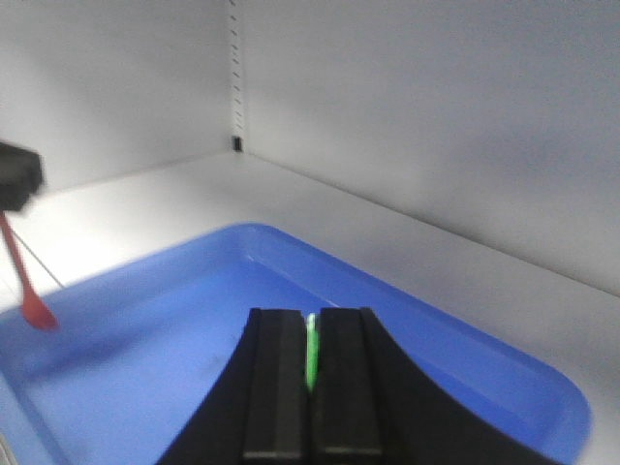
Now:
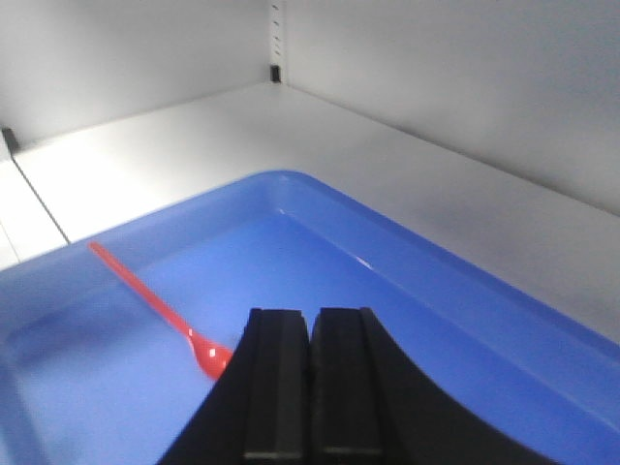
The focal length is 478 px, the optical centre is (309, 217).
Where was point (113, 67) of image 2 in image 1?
[95, 136]
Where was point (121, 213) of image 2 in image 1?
[107, 262]
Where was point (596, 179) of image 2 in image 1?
[504, 230]
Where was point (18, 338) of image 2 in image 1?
[27, 365]
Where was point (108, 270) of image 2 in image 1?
[104, 308]
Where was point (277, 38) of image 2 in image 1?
[238, 113]
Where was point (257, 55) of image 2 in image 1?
[221, 128]
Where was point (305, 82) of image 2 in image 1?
[265, 151]
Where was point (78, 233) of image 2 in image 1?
[70, 280]
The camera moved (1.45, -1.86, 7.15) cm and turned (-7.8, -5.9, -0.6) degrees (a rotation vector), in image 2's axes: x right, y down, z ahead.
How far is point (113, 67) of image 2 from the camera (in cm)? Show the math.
In image 1: (95, 136)
Lens distortion: small
Without the rotation = (95, 136) rotated by (7.8, 5.9, 0.6) degrees = (147, 70)
Parallax in x = 147 − 113 = 34 px
Pixels from centre = 147 − 309 = -162 px
Depth = (focal length × move right − pixels from centre × move ahead) ÷ parallax = (478 × 1.45 − (-162) × 7.15) ÷ 34 = (693.1 − (-1158.3)) ÷ 34 = 1851.4 ÷ 34 = 54.5 cm
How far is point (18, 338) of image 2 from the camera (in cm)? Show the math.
In image 1: (27, 365)
Lens distortion: small
Without the rotation = (27, 365) rotated by (7.8, 5.9, 0.6) degrees = (96, 288)
Parallax in x = 96 − 18 = 78 px
Pixels from centre = 96 − 309 = -213 px
Depth = (focal length × move right − pixels from centre × move ahead) ÷ parallax = (478 × 1.45 − (-213) × 7.15) ÷ 78 = (693.1 − (-1522.95)) ÷ 78 = 2216.05 ÷ 78 = 28.4 cm
